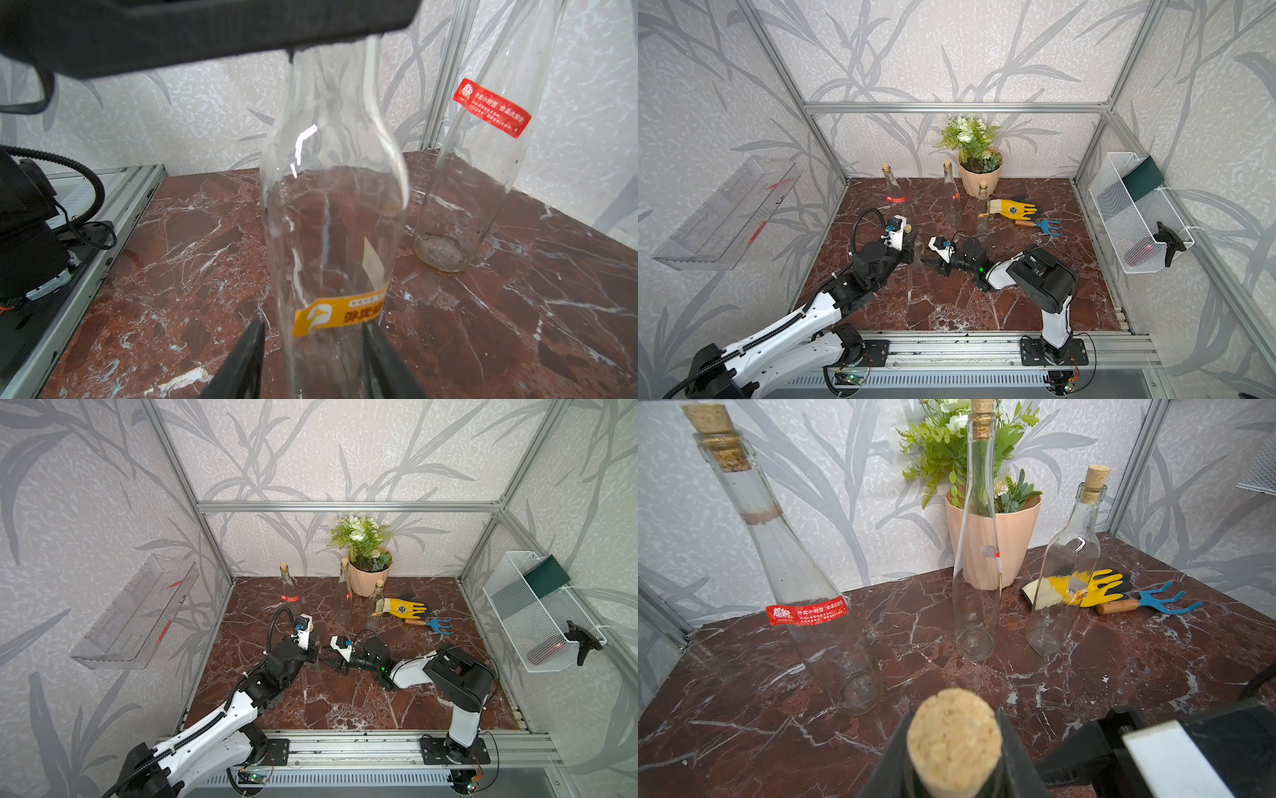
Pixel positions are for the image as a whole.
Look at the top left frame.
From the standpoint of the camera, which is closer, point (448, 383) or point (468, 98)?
point (448, 383)

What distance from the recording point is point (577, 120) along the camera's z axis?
38.3 centimetres

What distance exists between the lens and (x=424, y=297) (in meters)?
0.26

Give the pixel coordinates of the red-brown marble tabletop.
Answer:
[193, 242]

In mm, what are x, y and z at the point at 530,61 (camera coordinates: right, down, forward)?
(177, -105, 181)

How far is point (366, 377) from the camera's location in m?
0.09

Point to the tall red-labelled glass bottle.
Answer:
(465, 207)

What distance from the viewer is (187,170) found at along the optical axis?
556 mm

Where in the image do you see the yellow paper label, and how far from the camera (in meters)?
[330,315], 0.092 meters

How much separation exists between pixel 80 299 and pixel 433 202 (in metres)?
0.42

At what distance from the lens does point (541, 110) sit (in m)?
0.43

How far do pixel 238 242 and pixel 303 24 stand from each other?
0.31 m

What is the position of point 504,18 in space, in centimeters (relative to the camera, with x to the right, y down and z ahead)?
(39.9, -35.2, 46.4)

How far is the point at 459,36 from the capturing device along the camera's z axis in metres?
0.54

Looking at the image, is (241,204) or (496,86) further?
(241,204)

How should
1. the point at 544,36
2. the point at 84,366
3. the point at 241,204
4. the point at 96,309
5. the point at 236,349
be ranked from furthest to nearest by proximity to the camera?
the point at 241,204 > the point at 96,309 > the point at 84,366 > the point at 544,36 > the point at 236,349

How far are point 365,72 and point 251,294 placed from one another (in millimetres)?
248

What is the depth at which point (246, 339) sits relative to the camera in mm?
81

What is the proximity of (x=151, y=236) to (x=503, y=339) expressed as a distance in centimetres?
45.0

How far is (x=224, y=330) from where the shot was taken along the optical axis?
0.735ft

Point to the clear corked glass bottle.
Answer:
(330, 193)
